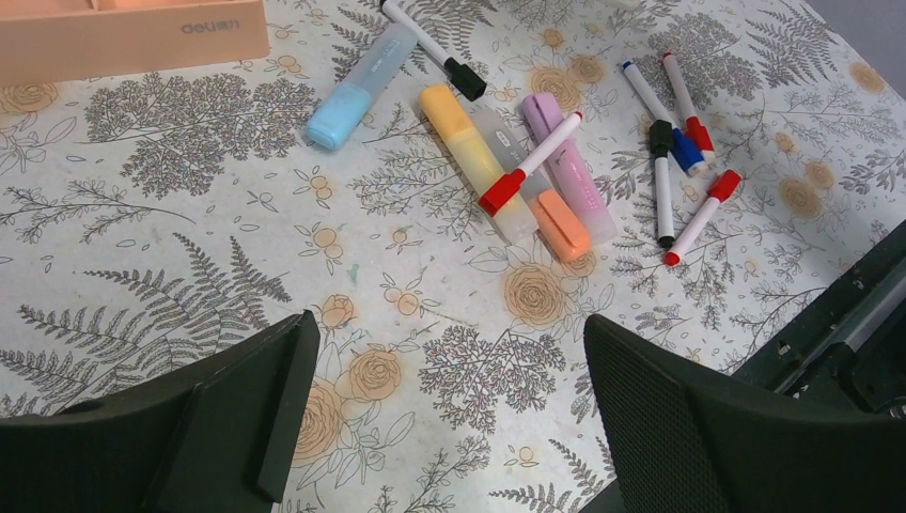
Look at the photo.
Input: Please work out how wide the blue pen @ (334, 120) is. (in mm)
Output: 23 mm
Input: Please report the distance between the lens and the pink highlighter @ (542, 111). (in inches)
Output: 12.5 in
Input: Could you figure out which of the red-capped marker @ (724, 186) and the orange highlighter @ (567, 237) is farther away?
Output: the red-capped marker
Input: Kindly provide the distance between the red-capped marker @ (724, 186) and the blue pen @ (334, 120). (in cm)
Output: 28.2 cm
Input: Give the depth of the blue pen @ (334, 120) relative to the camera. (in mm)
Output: 273 mm
